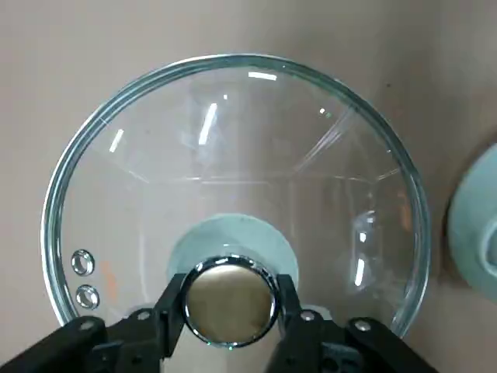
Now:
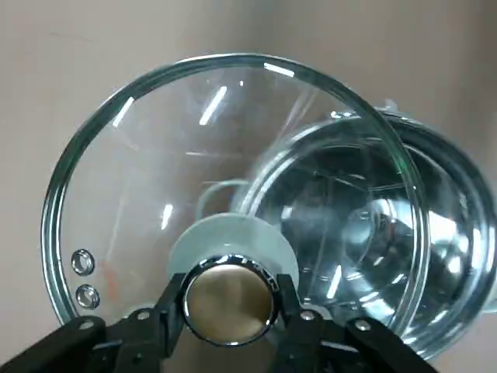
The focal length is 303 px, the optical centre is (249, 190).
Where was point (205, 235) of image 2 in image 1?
moved
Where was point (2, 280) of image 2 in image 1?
hidden
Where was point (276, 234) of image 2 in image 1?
moved
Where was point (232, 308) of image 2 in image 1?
moved
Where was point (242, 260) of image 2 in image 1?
moved
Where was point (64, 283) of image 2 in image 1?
moved
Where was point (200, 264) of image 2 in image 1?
moved
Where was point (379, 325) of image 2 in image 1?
on the gripper
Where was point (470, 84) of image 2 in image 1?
out of view
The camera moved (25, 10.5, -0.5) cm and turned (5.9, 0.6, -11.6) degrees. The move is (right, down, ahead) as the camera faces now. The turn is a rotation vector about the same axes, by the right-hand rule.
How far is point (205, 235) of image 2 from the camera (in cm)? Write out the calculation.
Same point in image 1: it moved, so can't triangulate
Depth by eye ≈ 15.5 cm
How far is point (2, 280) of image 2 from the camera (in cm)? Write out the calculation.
Same point in image 1: hidden, so can't triangulate
Depth by eye ≈ 42.2 cm
